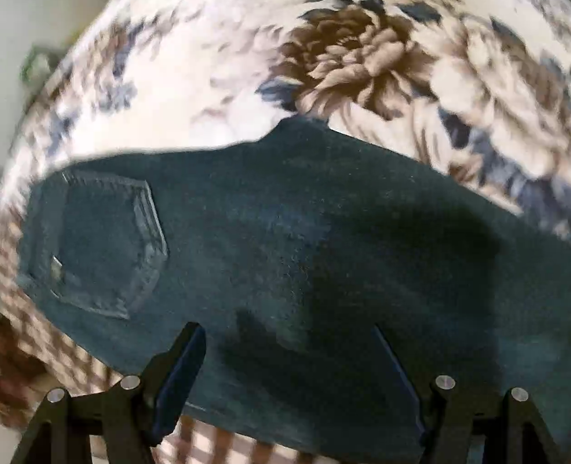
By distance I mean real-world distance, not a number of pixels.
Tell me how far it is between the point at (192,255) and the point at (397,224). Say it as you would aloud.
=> twelve centimetres
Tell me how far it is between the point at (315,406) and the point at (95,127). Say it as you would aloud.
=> thirty-six centimetres
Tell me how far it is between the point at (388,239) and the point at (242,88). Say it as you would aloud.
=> fifteen centimetres
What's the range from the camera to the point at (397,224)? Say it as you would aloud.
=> fifteen centimetres
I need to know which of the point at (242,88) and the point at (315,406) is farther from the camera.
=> the point at (242,88)
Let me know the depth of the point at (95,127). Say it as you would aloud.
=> twenty-six centimetres
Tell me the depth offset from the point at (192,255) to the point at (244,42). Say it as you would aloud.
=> four centimetres
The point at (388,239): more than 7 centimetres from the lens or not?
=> yes
